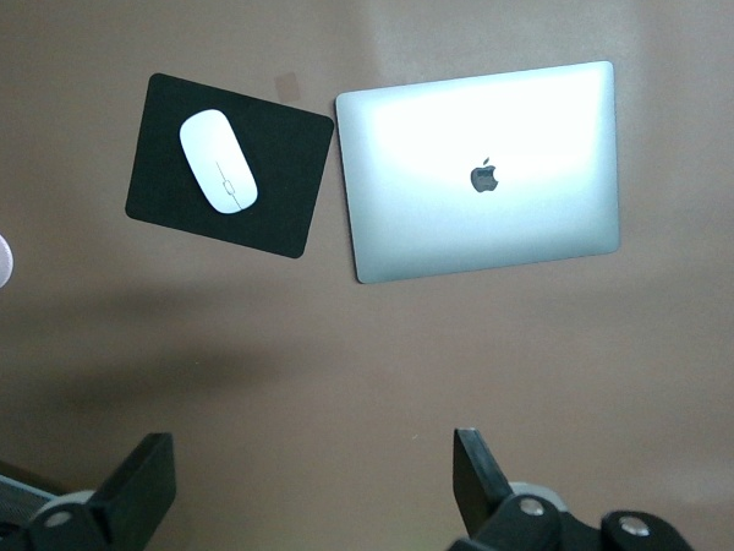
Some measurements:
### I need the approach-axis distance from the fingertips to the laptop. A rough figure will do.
about 37 centimetres

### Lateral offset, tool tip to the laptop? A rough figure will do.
right by 16 centimetres

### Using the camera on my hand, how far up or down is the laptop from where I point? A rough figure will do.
up by 13 centimetres

